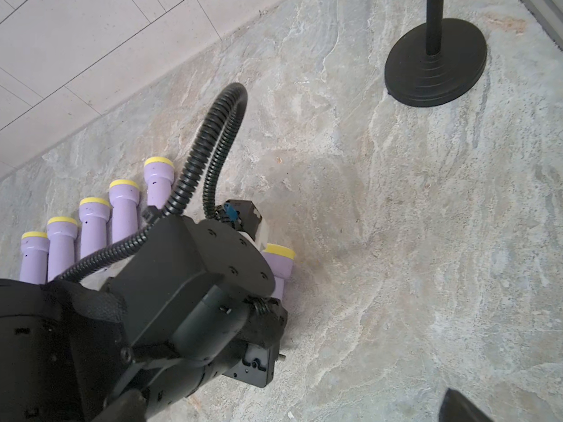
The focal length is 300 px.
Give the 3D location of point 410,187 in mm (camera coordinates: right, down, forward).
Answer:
(150, -24, 348)

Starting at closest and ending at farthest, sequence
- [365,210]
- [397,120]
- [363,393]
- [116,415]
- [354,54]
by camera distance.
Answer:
[116,415], [363,393], [365,210], [397,120], [354,54]

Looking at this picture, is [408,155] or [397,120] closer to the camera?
[408,155]

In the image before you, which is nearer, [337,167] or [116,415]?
[116,415]

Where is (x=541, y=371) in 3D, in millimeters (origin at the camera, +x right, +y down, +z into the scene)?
(224, 129, 245)

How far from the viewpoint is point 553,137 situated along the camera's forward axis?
30.8 cm

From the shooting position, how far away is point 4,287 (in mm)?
148

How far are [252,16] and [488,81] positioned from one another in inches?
17.55

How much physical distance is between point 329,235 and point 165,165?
29.0cm

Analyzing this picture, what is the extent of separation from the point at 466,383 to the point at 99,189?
0.644m

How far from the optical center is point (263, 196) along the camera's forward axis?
1.404 ft

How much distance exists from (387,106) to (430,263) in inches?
7.87

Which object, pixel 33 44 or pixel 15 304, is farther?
pixel 33 44

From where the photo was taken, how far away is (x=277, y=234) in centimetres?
39.6

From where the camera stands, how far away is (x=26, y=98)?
2.111 feet

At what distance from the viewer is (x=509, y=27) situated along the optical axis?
14.68 inches

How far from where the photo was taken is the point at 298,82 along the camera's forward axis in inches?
18.87

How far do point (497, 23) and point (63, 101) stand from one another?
0.782m

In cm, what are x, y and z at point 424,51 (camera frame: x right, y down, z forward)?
(18.0, -18.6, 38.8)

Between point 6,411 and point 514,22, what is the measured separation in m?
0.545

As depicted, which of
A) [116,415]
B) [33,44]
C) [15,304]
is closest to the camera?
[116,415]

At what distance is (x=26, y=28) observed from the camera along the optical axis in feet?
1.795

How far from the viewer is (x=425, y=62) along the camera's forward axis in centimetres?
38.3
